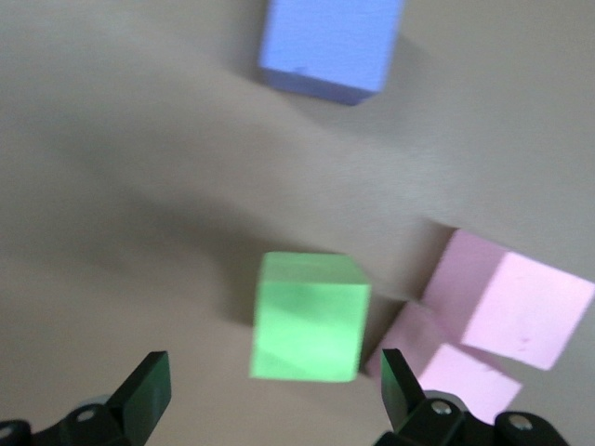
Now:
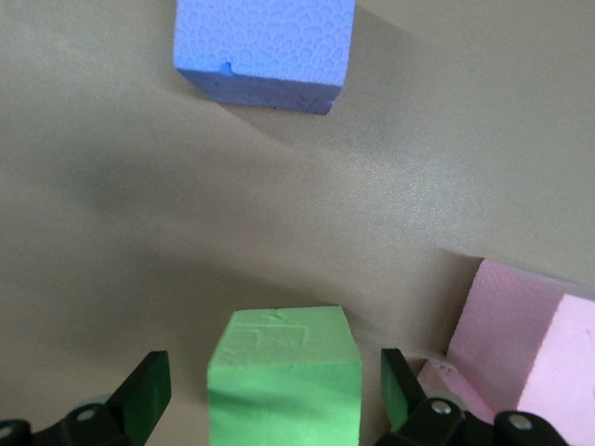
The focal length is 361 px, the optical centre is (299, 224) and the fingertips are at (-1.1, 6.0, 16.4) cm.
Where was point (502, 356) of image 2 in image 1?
[461, 297]
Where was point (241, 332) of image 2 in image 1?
[276, 265]
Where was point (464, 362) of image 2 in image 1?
[433, 302]
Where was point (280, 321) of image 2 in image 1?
[304, 260]
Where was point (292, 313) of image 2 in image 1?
[312, 256]
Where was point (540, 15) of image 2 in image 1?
[521, 47]
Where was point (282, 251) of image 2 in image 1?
[306, 209]
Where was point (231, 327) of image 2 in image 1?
[268, 262]
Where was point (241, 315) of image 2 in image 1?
[273, 255]
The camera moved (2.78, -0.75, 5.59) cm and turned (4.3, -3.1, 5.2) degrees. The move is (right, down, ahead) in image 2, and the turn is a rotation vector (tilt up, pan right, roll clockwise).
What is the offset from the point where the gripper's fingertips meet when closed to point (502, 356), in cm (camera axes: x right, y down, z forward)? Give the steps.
In image 1: (461, 297)
Lens distortion: small
Without the rotation = (461, 297) rotated by (-4.3, 3.1, -5.2) degrees = (496, 311)
Parallax in y = 311 - 356 = -45 px
Pixels from centre = 311 - 224 = 87 px
Depth = (focal length · move down - pixels from centre · move ahead) / parallax = (361 · (-0.75) - 87 · 5.59) / (-45) = (-270.75 - 486.33) / (-45) = -757.08 / (-45) = 16.8 cm
Right of the camera ≈ 9.6 cm
Down from the camera ≈ 6.2 cm
From the fingertips = (right, down, depth) - fingertips = (9.6, 6.2, 16.8) - (-1.1, 6.0, 16.4) = (10.7, 0.2, 0.4) cm
Is that point where the fingertips would close? no
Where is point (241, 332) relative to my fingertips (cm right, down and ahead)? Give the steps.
In image 1: (276, 265)
Lens distortion: small
Without the rotation = (276, 265) rotated by (-4.3, 3.1, -5.2) degrees = (300, 294)
Parallax in x = 300 - 241 = 59 px
Pixels from centre = 300 - 299 = 1 px
Depth = (focal length · move right - pixels from centre · move ahead) / parallax = (361 · 2.78 - 1 · 5.59) / 59 = (1003.58 - 5.59) / 59 = 997.99 / 59 = 16.9 cm
Right of the camera = (x - centre x) · depth / focal length = (241 - 299) · 16.9 / 361 = -2.7 cm
Down from the camera = (y - centre y) · depth / focal length = (332 - 224) · 16.9 / 361 = 5.1 cm
From the fingertips = (right, down, depth) - fingertips = (-2.7, 5.1, 16.9) - (-1.1, 6.0, 16.4) = (-1.6, -0.9, 0.5) cm
Is that point where the fingertips would close? maybe
